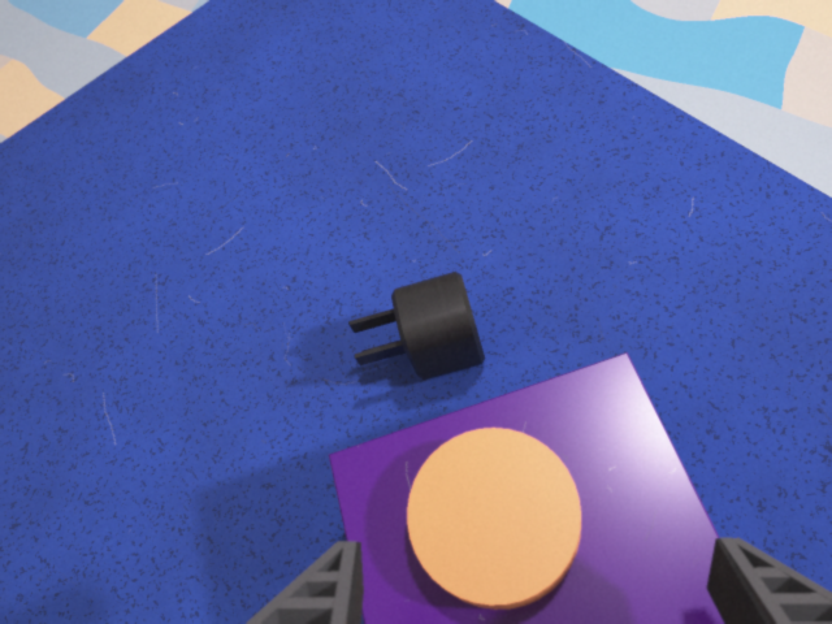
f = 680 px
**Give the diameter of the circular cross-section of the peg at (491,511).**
4.0 cm

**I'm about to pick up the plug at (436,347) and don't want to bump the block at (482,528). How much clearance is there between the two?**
3.0 cm

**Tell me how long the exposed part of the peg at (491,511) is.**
1.0 cm

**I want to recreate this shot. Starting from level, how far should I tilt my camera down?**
59 deg

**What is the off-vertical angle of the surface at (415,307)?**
90 deg

